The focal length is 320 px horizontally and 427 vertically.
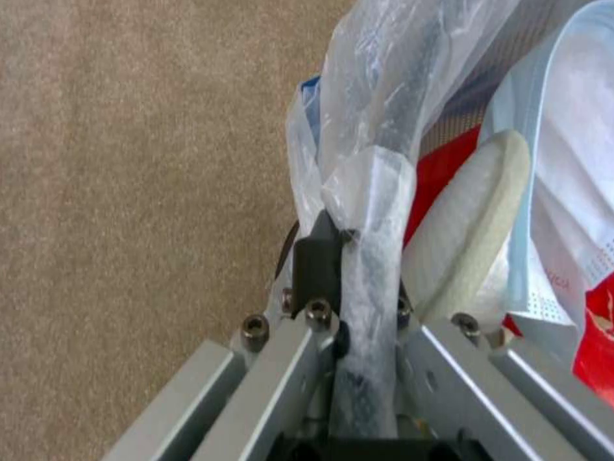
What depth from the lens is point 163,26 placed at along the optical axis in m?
0.435

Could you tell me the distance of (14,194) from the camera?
0.347m

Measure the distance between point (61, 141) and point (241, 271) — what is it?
24.3 cm

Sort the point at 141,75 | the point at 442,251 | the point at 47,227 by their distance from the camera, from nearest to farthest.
the point at 442,251, the point at 47,227, the point at 141,75

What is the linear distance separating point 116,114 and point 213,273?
19.7 cm

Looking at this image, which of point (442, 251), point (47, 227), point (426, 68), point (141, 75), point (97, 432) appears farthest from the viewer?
point (141, 75)

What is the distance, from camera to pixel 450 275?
132 mm

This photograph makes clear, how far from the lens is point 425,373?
8.9cm

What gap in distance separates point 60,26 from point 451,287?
518 mm

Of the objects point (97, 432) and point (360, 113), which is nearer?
point (360, 113)

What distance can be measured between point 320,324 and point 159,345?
299 millimetres

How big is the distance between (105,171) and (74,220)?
0.053 m

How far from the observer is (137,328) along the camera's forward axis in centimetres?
33.8

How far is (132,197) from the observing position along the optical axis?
369mm

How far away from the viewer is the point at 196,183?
1.273 feet

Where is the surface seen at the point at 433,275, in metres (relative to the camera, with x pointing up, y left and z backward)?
(-0.015, -0.055, -0.137)

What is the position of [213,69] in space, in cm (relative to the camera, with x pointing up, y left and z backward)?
(16.6, 12.9, -43.3)

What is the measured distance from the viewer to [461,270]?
13.0 cm

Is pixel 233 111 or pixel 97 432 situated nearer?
pixel 97 432

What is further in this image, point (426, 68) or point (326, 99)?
point (326, 99)

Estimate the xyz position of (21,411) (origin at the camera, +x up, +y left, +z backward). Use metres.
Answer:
(-0.132, 0.277, -0.301)

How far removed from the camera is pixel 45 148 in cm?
36.6

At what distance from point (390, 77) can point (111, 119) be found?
38.7 cm
